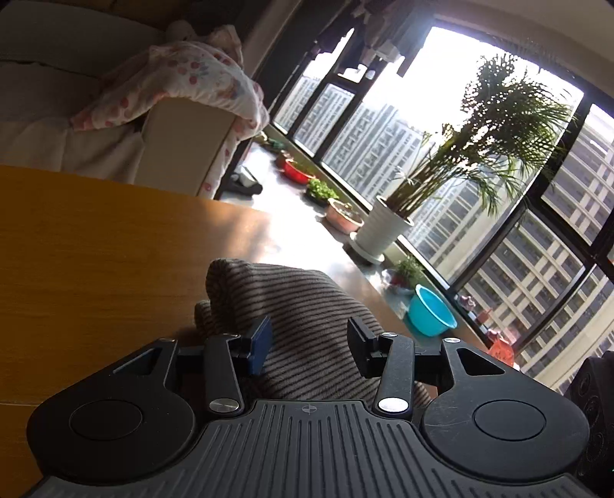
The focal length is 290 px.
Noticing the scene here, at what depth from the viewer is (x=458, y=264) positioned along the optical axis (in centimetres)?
195.2

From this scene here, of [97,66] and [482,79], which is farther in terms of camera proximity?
[482,79]

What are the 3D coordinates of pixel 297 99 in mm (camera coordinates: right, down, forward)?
(-142, -2074, 3468)

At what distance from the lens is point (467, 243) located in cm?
189.7

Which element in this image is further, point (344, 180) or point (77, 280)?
point (344, 180)

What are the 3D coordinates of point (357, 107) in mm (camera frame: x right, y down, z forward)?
(527, -1543, 2721)

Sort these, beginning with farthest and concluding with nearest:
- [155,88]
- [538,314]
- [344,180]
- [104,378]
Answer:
1. [344,180]
2. [538,314]
3. [155,88]
4. [104,378]

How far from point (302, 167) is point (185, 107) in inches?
94.86

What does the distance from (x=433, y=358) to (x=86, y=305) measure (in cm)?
21.8

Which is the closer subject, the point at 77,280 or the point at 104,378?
the point at 104,378

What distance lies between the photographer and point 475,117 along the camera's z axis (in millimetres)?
1645

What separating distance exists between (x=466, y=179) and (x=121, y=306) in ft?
6.815

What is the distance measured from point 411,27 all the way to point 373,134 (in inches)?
46.20

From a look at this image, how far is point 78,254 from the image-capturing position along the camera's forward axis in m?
0.187

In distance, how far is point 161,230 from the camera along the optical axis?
0.911ft

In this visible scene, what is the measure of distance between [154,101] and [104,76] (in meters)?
0.289

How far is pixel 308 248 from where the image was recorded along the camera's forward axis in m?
0.447

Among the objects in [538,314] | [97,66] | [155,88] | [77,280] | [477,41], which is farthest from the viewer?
[477,41]

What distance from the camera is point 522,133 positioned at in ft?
4.514

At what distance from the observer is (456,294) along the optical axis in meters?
1.927

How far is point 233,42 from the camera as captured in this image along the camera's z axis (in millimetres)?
672

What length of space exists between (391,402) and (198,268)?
245mm

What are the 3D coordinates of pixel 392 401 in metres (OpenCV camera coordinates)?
(0.021, 0.037, 0.063)
